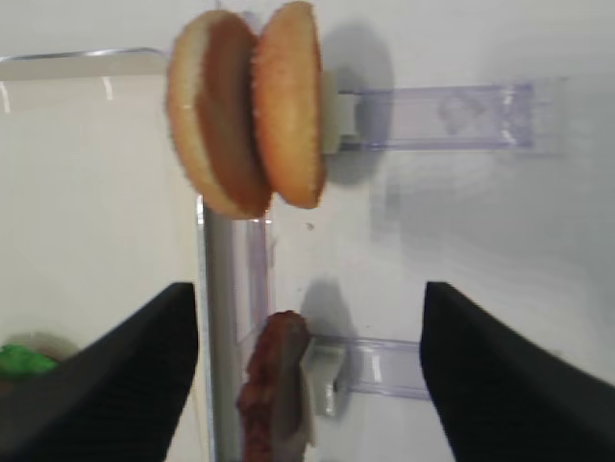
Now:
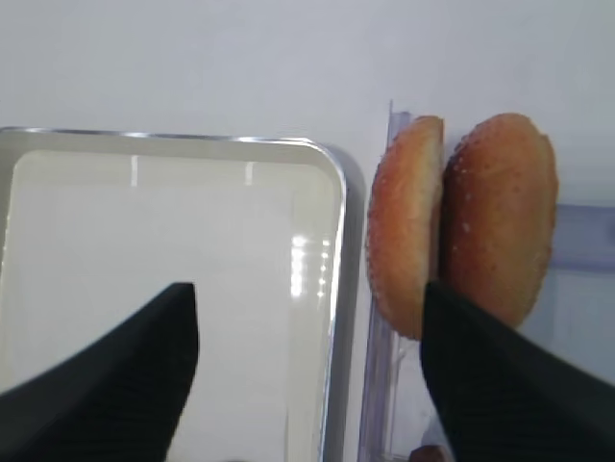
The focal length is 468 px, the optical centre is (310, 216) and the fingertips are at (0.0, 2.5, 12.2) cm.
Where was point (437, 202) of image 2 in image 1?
[205, 90]
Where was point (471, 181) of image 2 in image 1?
[257, 69]
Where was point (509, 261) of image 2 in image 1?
[286, 138]
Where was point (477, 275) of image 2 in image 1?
[270, 155]
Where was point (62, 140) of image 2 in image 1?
out of view
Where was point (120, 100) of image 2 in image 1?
out of view
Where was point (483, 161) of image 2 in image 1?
[263, 48]
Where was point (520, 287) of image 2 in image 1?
[300, 161]
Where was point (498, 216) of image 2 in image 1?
[271, 98]
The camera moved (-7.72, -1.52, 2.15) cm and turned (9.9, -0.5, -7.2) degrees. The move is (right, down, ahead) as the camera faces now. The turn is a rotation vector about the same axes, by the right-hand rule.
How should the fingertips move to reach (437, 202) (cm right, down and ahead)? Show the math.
Match in image 1: (205, 90)
Lens distortion: small
Corrected for the turn = (205, 90) rotated by (-9.9, 0.5, 7.2) degrees = (224, 162)
Disparity in x = 224 - 437 = -213 px
Pixels from centre = 224 - 310 = -86 px
Depth = (focal length · move right - pixels from centre · move ahead) / disparity = (468 · (-7.72) - (-86) · 2.15) / (-213) = (-3612.96 - (-184.9)) / (-213) = -3428.06 / (-213) = 16.1 cm
Right of the camera = (x - centre x) · depth / focal length = (437 - 310) · 16.1 / 468 = 4.4 cm
Down from the camera = (y - centre y) · depth / focal length = (202 - 216) · 16.1 / 468 = -0.5 cm
Offset = (right, down, depth) - fingertips = (4.4, -0.5, 16.1) - (0.0, 2.5, 12.2) = (4.4, -3.0, 3.9) cm
Would closing now pinch that exact spot? no
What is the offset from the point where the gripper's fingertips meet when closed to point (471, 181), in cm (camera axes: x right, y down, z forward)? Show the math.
Match in image 1: (257, 69)
Lens distortion: small
Corrected for the turn = (257, 69) rotated by (-9.9, 0.5, 7.2) degrees = (276, 149)
Disparity in x = 276 - 471 = -195 px
Pixels from centre = 276 - 310 = -34 px
Depth = (focal length · move right - pixels from centre · move ahead) / disparity = (468 · (-7.72) - (-34) · 2.15) / (-195) = (-3612.96 - (-73.1)) / (-195) = -3539.86 / (-195) = 18.2 cm
Right of the camera = (x - centre x) · depth / focal length = (471 - 310) · 18.2 / 468 = 6.3 cm
Down from the camera = (y - centre y) · depth / focal length = (181 - 216) · 18.2 / 468 = -1.4 cm
Offset = (right, down, depth) - fingertips = (6.3, -1.4, 18.2) - (0.0, 2.5, 12.2) = (6.3, -3.9, 6.0) cm
Would closing now pinch that exact spot? no
